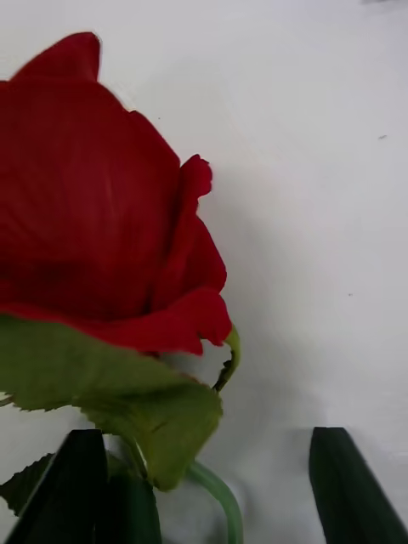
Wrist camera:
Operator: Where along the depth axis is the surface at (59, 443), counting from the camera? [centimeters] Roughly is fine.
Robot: The depth is 11 centimetres.
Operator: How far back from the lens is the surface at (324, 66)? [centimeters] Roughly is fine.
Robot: About 11 centimetres from the camera.
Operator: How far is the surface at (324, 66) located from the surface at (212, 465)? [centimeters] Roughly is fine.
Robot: About 14 centimetres apart.
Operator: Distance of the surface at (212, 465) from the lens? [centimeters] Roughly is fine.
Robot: Looks like 11 centimetres.
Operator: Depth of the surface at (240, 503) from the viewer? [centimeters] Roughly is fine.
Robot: That's 11 centimetres.
